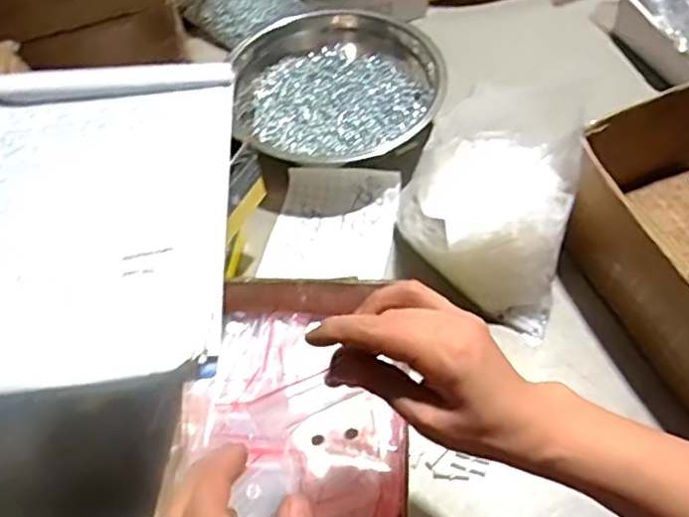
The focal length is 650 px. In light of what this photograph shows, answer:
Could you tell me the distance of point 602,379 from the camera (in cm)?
56.9

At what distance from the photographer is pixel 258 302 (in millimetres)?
587

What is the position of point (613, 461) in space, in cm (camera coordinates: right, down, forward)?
(15.3, 11.5, 36.1)

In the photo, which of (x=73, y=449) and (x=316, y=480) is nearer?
(x=316, y=480)

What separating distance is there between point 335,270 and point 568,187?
236 mm

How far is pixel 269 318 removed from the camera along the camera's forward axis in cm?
57.7

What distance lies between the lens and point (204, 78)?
578 millimetres

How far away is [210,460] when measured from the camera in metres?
0.336

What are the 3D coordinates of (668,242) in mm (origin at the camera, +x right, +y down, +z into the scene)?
(326, -16, 637)

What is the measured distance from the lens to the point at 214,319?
0.445m

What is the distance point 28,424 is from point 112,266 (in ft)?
0.831

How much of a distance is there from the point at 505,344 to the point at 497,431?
9.85 inches

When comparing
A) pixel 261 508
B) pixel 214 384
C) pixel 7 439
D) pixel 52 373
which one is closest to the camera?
pixel 52 373

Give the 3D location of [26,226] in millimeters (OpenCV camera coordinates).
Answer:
(-244, -25, 507)

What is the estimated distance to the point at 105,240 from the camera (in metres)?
0.496

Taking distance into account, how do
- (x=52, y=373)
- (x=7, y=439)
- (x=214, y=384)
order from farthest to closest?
(x=7, y=439) > (x=214, y=384) > (x=52, y=373)

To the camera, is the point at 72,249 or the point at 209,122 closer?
the point at 72,249

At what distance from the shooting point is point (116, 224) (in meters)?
0.505

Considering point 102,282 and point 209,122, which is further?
point 209,122

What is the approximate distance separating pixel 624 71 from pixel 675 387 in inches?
17.08

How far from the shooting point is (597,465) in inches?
14.11

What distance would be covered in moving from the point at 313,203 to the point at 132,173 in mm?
222

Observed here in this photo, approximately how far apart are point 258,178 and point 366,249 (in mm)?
144
